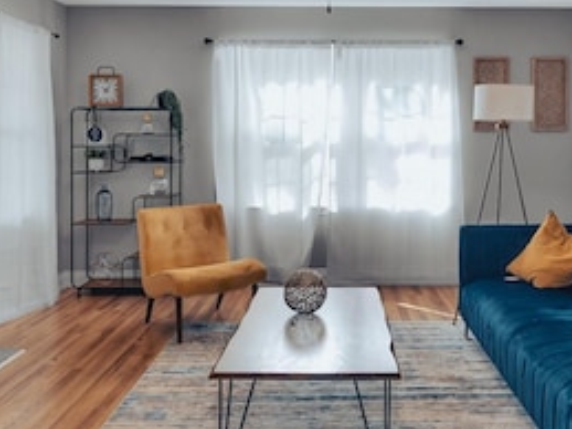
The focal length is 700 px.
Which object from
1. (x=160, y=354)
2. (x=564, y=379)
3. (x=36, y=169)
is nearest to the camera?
(x=564, y=379)

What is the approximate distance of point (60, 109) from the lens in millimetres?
5996

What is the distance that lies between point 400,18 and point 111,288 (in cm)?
324

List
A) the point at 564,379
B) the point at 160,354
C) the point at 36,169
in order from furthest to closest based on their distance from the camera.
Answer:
the point at 36,169, the point at 160,354, the point at 564,379

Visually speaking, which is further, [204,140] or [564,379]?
[204,140]

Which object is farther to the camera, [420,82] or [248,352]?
[420,82]

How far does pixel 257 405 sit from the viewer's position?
11.0 ft

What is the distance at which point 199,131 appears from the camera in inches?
237

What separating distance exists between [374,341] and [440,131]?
3295mm

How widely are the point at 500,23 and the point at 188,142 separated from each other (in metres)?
2.85

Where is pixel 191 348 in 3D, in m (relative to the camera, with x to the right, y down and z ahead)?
(-0.55, 0.78, 4.30)

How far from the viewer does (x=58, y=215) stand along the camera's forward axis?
239 inches

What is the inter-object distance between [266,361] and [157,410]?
929 mm

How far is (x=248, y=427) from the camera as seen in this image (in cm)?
310

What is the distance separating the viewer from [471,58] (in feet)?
19.0

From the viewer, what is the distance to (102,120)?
6.03 metres

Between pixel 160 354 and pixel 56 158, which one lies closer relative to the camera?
pixel 160 354

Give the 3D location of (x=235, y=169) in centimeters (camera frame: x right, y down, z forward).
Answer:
(-41, -39, 591)

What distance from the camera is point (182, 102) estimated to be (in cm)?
600

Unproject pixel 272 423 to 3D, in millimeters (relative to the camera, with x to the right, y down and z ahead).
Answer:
(-46, 891, 3131)

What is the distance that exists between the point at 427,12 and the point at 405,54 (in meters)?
0.42

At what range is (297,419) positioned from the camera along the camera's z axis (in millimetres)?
3174

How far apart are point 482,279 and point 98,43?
376 centimetres
